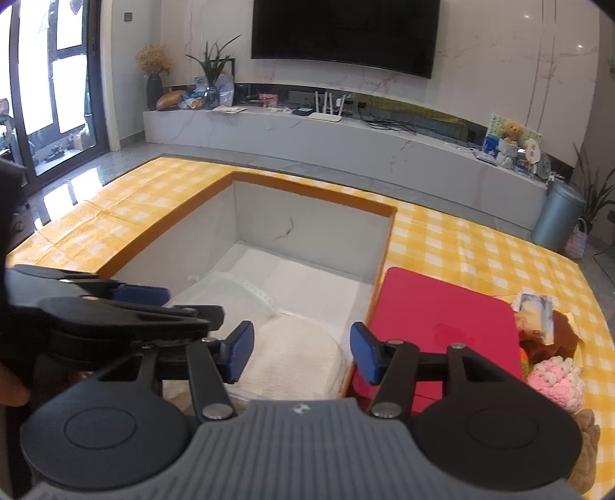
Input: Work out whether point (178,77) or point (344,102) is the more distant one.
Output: point (178,77)
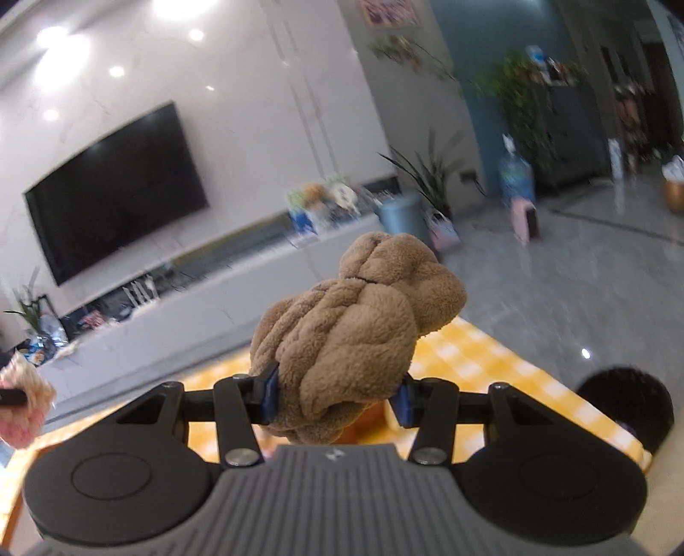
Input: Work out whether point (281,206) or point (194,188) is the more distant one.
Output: point (281,206)
